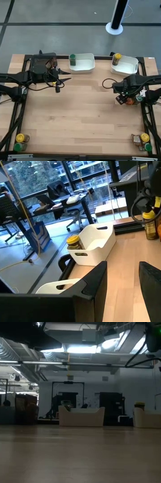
Q: I'm wondering how far point (9, 238) is from the yellow-lidded jar seen at (73, 243).
1: 31 feet
2: 13 feet
3: 20 feet
4: 8 feet
A: 2
Q: I'm wondering how far point (34, 225) is from point (21, 292).
1: 1 foot
2: 4 feet
3: 2 feet
A: 2
Q: I'm wondering how far point (144, 200) is from point (9, 266).
1: 6 feet
2: 10 feet
3: 3 feet
4: 4 feet
A: 2
Q: Range to the yellow-lidded jar seen at (73, 243)?
1: 2 feet
2: 1 foot
A: 1
Q: Can you tell how far point (39, 222) is from the camera?
1: 32 feet
2: 10 feet
3: 58 feet
4: 18 feet
A: 2
Q: Distance of point (9, 266) from the lens?
1: 10 feet
2: 6 feet
A: 1
Q: Along the viewing direction, how far away is point (21, 292)?
1: 7 feet
2: 3 feet
A: 1
